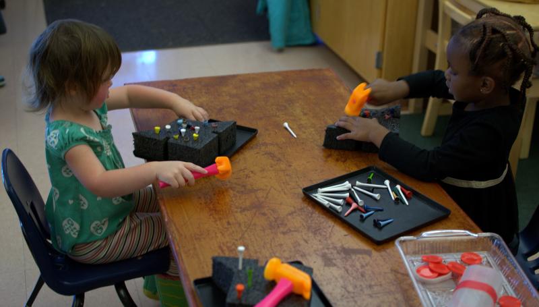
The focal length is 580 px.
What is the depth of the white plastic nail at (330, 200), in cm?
120.4
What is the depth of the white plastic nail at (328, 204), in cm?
118.5
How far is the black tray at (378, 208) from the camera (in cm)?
117.8
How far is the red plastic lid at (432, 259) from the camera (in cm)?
103.9
